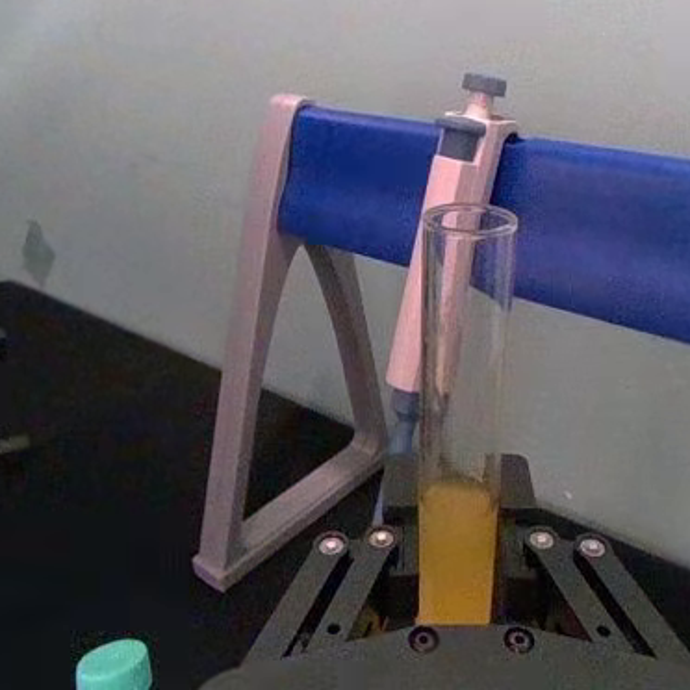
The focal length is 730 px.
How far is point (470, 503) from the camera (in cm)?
13.7
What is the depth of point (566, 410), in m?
0.47
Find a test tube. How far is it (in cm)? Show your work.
Location: (446, 542)
Endpoints: (422, 412), (498, 416)
Size in pixels = √((498 − 422)² + (416 − 412)²) = 76 px
Actual size ≈ 1.4 cm
Depth = focal length × actual size / size in pixels = 730 × 1.4 / 76 = 13.4 cm
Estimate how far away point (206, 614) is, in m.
0.40
